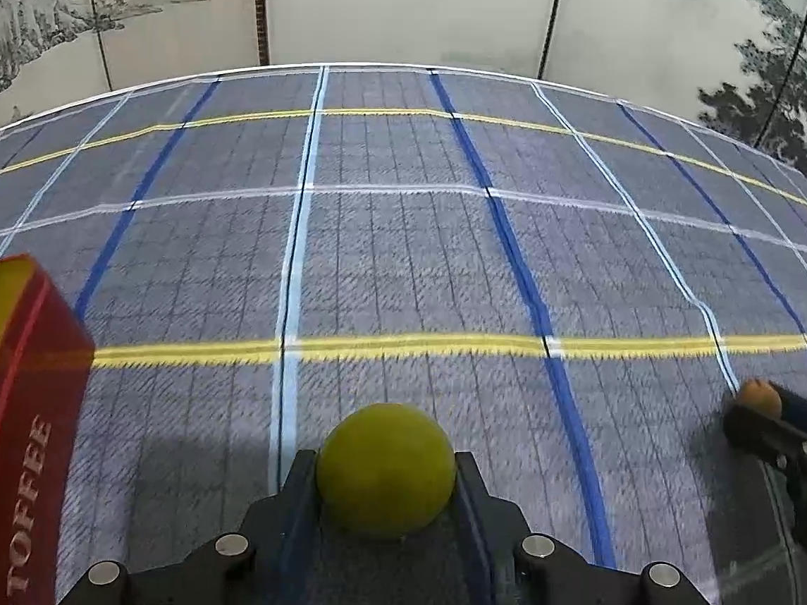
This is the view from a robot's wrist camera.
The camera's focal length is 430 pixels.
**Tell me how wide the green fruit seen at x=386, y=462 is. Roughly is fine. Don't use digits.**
three centimetres

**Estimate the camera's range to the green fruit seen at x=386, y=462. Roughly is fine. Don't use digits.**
ten centimetres

